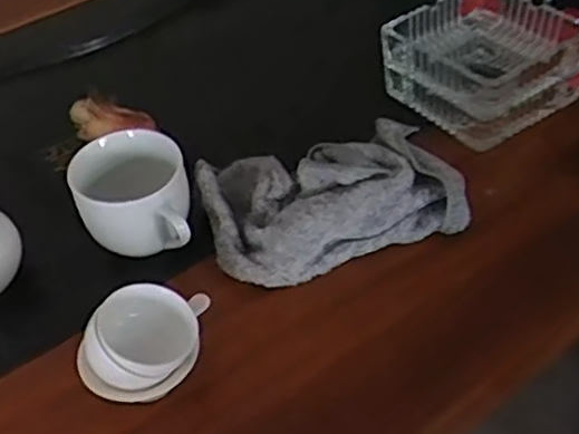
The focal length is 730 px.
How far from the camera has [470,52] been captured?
64.3 centimetres

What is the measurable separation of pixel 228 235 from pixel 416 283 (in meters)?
0.13

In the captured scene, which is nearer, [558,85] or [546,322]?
[546,322]

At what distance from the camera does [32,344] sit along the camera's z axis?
19.00 inches

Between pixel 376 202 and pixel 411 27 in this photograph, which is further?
pixel 411 27

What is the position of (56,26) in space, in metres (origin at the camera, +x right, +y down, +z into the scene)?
(-0.239, -0.195, 0.752)

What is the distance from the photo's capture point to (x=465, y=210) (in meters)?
0.50

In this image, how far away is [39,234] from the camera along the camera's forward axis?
539 mm

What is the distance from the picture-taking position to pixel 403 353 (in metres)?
0.47

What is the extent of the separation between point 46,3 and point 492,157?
0.48 metres

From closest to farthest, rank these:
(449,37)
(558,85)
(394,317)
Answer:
(394,317)
(558,85)
(449,37)

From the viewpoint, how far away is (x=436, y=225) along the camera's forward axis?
19.85 inches

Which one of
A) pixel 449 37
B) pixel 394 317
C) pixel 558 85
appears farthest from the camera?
pixel 449 37

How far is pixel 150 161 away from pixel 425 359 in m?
0.23

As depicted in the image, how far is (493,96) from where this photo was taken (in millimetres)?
519

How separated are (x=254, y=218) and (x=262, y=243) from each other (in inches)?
1.25

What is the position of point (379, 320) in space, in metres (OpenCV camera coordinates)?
(0.059, 0.068, 0.479)

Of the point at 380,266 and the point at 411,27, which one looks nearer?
the point at 380,266

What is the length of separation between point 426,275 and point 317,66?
23.0cm

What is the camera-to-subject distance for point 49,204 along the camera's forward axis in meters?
0.56

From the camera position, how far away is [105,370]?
1.312ft

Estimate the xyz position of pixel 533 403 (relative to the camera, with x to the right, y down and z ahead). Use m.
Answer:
(0.382, 0.291, 1.135)

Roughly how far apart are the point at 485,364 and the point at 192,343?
0.20 m
